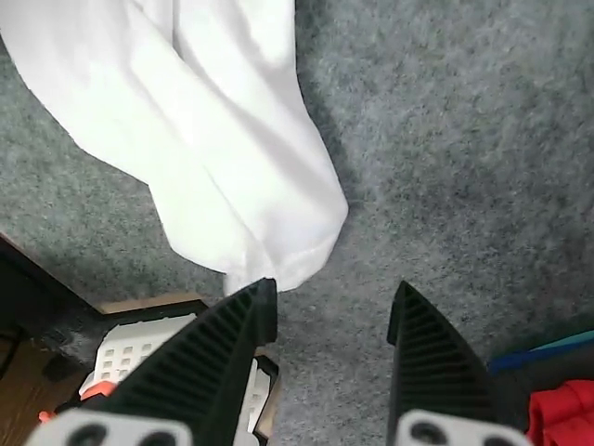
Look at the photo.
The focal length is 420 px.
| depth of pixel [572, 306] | 23.7 centimeters |
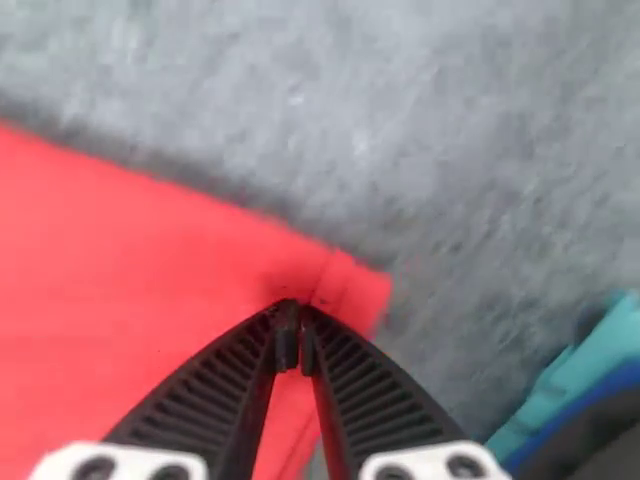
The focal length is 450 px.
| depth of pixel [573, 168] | 12.6 centimeters |
